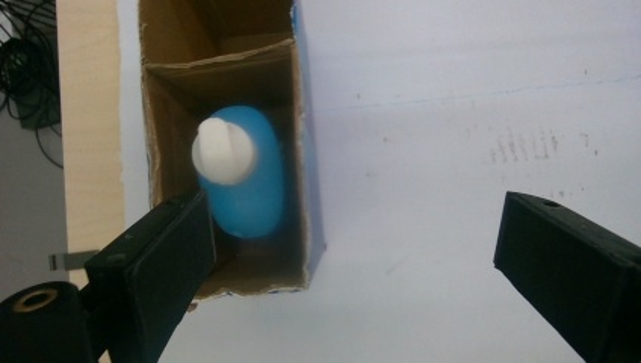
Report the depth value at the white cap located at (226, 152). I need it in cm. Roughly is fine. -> The white cap located at (226, 152) sits 17 cm from the camera.
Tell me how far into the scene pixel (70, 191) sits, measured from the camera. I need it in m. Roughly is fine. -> The estimated depth of pixel (70, 191) from the camera is 0.40 m.
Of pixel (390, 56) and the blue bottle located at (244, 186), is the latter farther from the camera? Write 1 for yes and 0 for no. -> 0
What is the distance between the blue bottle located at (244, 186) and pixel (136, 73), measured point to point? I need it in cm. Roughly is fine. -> The actual distance between the blue bottle located at (244, 186) and pixel (136, 73) is close to 31 cm.
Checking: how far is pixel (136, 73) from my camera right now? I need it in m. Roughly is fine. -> The estimated depth of pixel (136, 73) from the camera is 0.40 m.
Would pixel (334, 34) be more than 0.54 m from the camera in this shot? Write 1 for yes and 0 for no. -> 0
